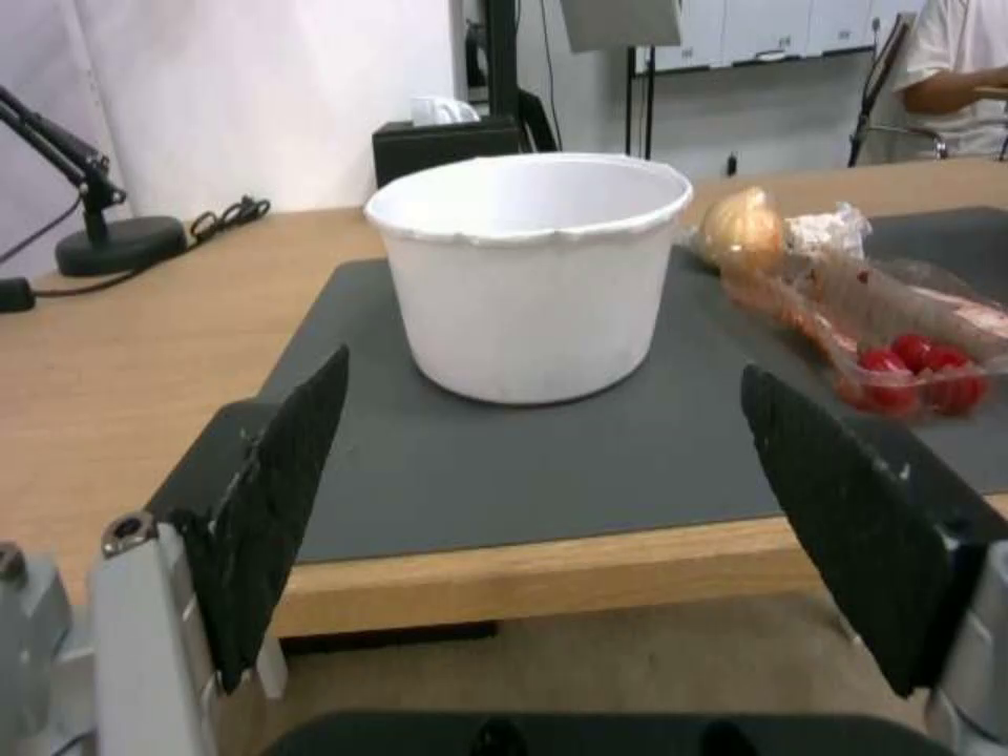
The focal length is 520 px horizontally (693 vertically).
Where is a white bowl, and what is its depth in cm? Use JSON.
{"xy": [530, 273], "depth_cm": 28.7}
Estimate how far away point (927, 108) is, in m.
1.773
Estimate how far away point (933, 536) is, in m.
0.074
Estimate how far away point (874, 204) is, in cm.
67.5
